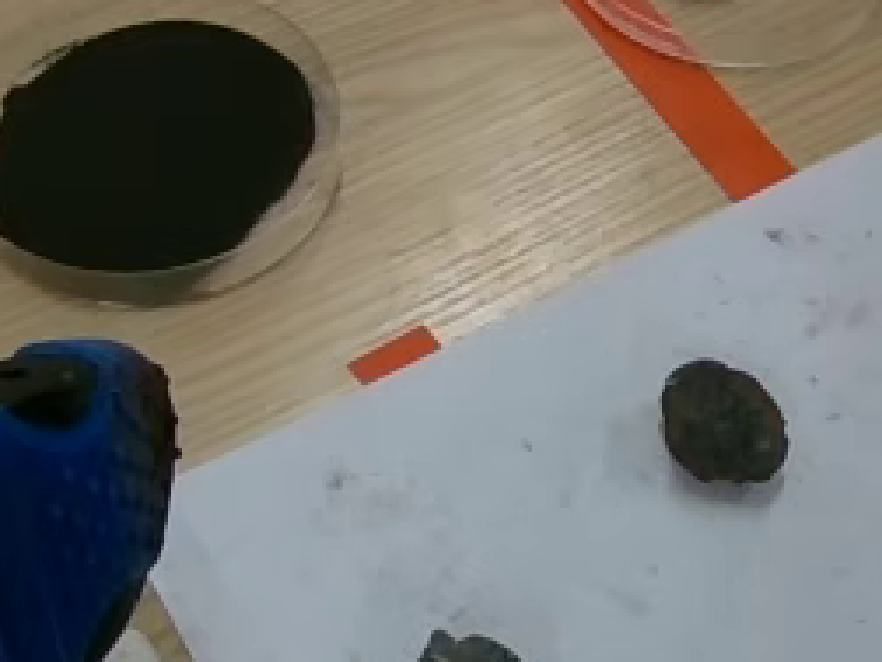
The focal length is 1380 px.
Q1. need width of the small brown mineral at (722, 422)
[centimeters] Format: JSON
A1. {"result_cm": 2.5}

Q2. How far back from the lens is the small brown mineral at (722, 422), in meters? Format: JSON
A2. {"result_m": 0.284}

